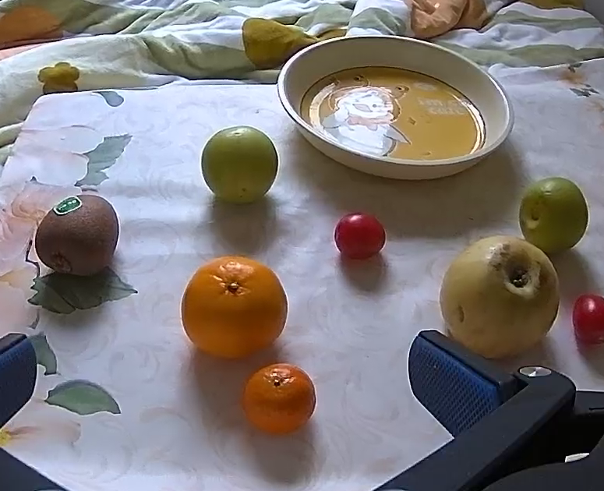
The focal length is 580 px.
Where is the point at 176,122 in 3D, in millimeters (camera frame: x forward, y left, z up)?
(478, 106, 104)

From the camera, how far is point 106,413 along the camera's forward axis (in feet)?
0.969

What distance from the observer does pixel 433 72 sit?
52.6cm

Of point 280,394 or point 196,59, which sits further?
point 196,59

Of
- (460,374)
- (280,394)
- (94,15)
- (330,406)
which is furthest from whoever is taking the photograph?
(94,15)

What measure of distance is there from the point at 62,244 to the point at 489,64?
2.758 feet

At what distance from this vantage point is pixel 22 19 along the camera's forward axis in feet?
2.876

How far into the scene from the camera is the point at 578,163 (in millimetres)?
466

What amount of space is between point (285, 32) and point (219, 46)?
0.108 m

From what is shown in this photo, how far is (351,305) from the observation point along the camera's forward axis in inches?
14.03

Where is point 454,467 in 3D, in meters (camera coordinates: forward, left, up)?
(0.073, -0.021, -0.030)

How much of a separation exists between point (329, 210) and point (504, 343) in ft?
0.533

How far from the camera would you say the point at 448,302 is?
0.324m

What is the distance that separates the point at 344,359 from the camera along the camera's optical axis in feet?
1.082

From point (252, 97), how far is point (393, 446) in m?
0.336

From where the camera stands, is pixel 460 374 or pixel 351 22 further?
pixel 351 22

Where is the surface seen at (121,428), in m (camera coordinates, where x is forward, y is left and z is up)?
(0.291, 0.094, -0.099)

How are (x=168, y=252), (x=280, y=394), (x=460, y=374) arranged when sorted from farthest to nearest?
(x=168, y=252) → (x=280, y=394) → (x=460, y=374)

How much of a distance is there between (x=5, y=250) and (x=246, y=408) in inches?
8.34

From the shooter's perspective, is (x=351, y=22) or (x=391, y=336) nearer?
(x=391, y=336)

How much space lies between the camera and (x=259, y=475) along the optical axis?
278 millimetres

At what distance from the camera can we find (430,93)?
0.512 metres

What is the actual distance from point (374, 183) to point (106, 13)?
0.752 metres
